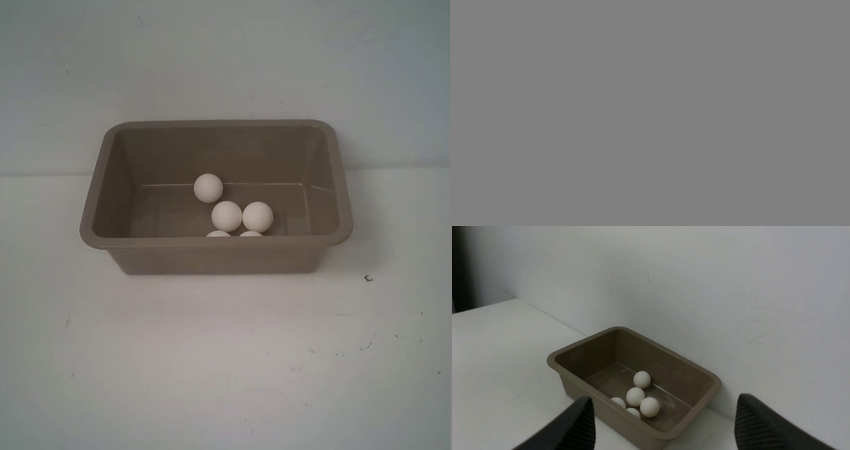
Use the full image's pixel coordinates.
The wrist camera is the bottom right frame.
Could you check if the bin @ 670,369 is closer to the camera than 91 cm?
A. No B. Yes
B. Yes
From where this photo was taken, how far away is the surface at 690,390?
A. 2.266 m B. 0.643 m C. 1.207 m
B. 0.643 m
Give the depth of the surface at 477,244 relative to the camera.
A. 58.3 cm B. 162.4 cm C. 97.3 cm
C. 97.3 cm
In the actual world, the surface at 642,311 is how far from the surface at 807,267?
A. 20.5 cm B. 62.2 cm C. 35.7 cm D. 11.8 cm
C. 35.7 cm
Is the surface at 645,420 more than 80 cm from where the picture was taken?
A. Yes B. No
B. No
